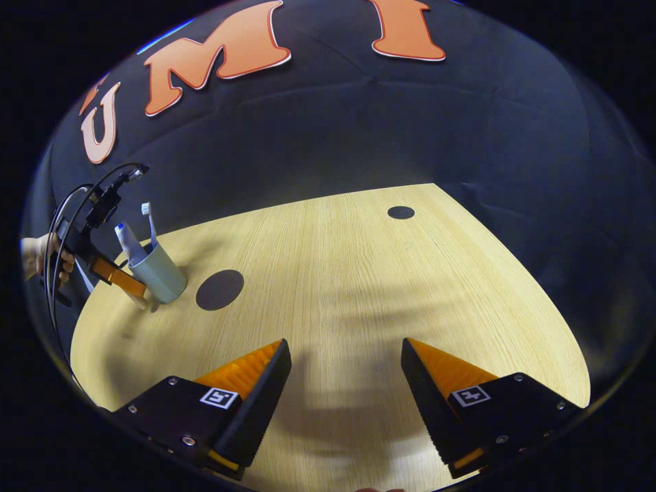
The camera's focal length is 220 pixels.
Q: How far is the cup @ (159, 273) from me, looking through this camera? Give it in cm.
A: 29.8 centimeters.
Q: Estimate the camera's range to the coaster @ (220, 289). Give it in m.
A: 0.337 meters.
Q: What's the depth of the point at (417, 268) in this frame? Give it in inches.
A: 11.5 inches.
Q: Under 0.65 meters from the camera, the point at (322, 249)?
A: Yep.
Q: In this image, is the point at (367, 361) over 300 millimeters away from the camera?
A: Nope.
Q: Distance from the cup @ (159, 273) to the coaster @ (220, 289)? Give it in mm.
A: 122 millimeters.
